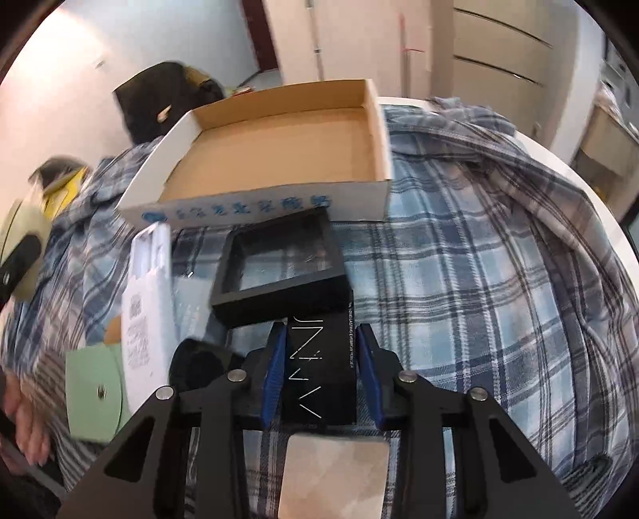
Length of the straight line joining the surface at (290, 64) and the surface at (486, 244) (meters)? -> Approx. 1.635 m.
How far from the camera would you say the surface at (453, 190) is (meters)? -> Approx. 0.175 m.
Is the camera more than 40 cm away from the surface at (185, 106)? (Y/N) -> Y.
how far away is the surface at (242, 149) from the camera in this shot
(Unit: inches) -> Approx. 9.4 in.
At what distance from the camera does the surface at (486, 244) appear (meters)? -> Approx. 0.145 m.
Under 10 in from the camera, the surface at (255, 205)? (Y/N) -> Y.
